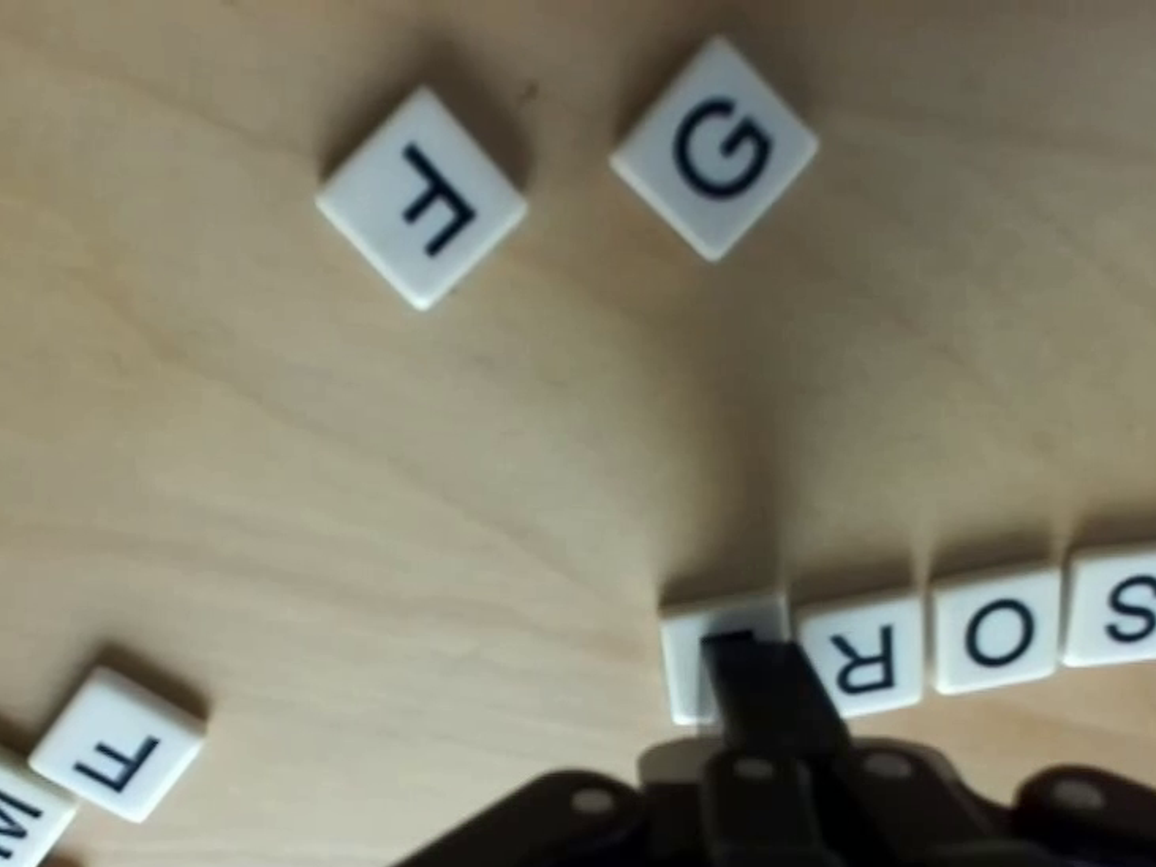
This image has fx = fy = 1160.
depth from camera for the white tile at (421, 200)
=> approximately 13.7 cm
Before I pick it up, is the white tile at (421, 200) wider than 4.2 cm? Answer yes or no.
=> no
